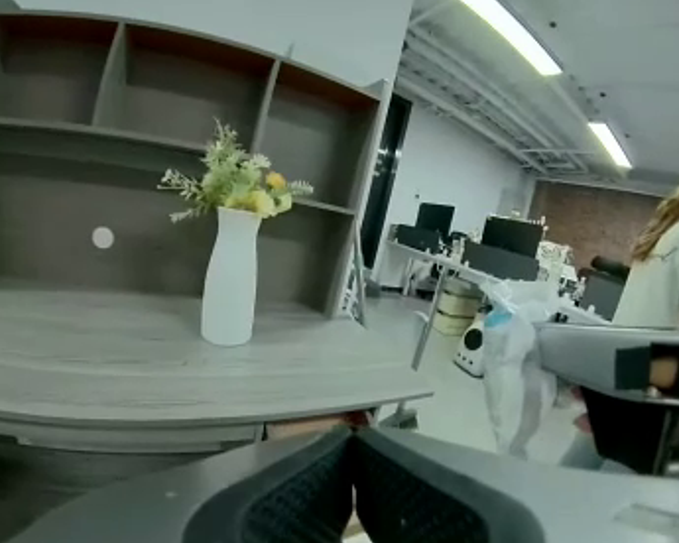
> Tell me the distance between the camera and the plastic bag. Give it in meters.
0.15
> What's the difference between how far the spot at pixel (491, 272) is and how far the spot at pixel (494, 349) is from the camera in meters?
2.35
